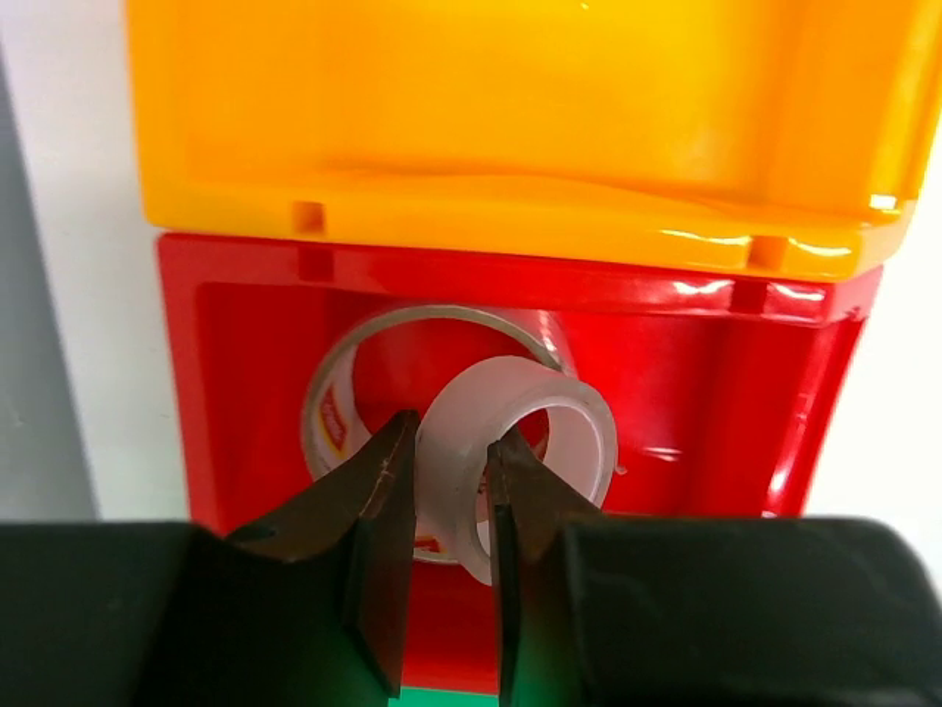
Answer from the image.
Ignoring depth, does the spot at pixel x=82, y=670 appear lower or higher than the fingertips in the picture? lower
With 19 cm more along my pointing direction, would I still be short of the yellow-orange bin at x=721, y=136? nope
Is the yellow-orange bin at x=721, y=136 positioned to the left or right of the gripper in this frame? right
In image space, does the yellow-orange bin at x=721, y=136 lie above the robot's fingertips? yep
